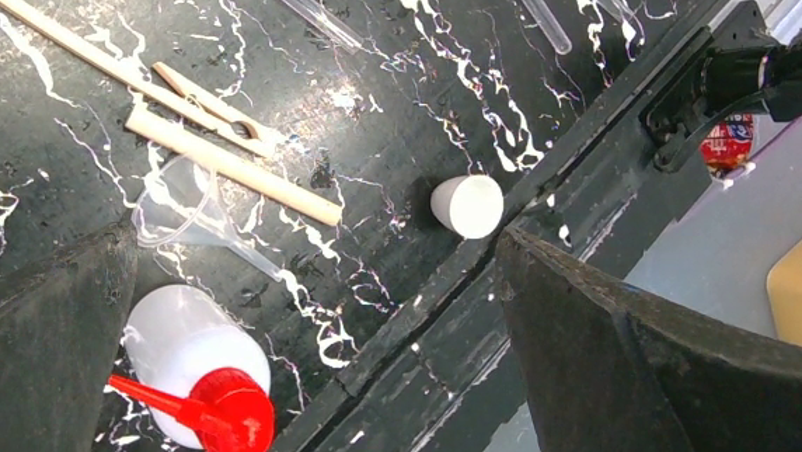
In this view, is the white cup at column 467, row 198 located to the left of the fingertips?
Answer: No.
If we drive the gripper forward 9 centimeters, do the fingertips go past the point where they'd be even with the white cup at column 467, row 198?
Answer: No.
